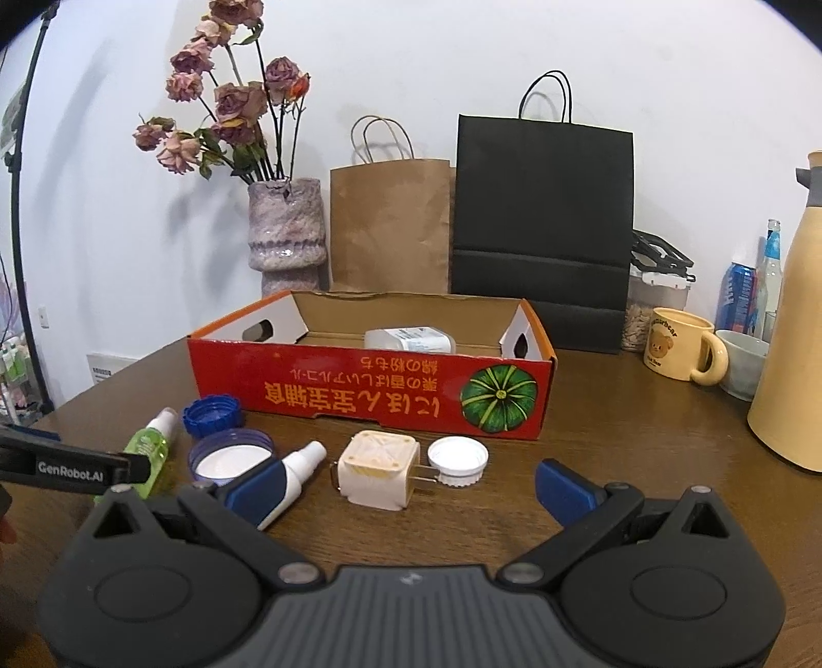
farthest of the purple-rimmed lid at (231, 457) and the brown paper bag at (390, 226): The brown paper bag
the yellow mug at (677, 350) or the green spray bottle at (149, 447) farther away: The yellow mug
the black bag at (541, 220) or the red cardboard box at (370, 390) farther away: The black bag
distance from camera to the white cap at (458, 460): 25 cm
